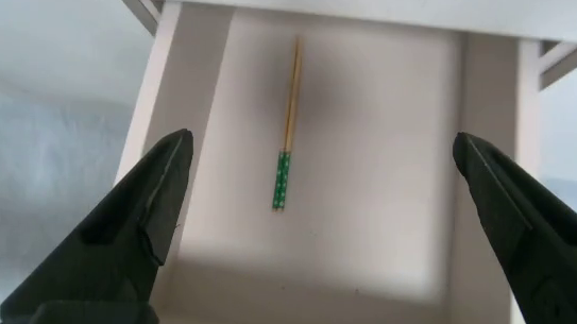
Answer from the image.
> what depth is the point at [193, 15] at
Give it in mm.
375 mm
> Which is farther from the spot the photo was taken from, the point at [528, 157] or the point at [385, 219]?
The point at [385, 219]
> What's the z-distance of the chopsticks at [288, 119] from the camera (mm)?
463 mm
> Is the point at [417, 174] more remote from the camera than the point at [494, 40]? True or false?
True
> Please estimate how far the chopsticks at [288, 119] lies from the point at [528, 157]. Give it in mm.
275 mm
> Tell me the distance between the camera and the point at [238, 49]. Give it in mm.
479 mm
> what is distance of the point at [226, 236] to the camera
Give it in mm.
432 mm
